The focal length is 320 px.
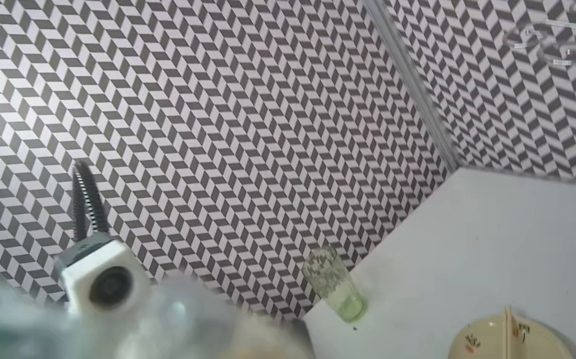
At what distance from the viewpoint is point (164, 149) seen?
0.678 meters

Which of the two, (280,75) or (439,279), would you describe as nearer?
(439,279)

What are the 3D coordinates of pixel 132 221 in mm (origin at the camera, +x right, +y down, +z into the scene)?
(-337, 85, 679)

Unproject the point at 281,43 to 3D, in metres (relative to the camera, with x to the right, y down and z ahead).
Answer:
(-0.014, -0.298, 0.733)

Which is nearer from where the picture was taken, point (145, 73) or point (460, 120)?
point (145, 73)

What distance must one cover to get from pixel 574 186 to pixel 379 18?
0.507 m

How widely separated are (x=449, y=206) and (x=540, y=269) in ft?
0.808

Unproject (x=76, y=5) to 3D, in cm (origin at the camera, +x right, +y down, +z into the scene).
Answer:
(-41.9, -32.3, 58.1)

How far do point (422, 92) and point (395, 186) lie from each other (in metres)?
0.237

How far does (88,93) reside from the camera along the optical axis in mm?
612

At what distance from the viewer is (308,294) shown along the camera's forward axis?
0.846 metres

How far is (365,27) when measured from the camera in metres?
0.800

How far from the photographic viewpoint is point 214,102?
700 mm

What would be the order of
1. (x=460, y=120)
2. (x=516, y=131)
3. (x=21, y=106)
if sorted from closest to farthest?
1. (x=21, y=106)
2. (x=516, y=131)
3. (x=460, y=120)

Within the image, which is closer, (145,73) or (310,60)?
(145,73)

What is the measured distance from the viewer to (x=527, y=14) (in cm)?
53.8

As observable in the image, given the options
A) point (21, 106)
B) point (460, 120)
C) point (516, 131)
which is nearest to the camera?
point (21, 106)

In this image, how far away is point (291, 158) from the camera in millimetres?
783

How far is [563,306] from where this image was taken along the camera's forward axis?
20.26 inches

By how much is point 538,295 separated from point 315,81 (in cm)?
54.8

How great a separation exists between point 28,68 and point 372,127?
30.52 inches

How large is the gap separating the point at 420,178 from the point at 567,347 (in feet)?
1.610

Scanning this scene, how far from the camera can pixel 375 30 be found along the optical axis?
0.809m
